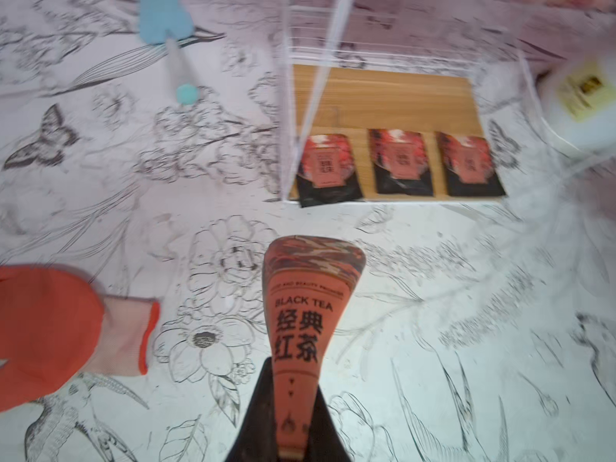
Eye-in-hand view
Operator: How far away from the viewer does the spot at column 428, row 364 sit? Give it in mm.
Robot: Around 302 mm.
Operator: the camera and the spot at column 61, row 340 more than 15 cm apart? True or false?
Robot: True
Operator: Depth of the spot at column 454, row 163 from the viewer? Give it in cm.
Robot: Looks like 35.6 cm.
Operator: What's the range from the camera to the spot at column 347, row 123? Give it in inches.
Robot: It's roughly 13.7 in from the lens.
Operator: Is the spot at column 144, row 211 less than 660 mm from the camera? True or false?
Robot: True
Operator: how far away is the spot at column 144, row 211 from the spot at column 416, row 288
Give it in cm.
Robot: Roughly 32.9 cm in a straight line.
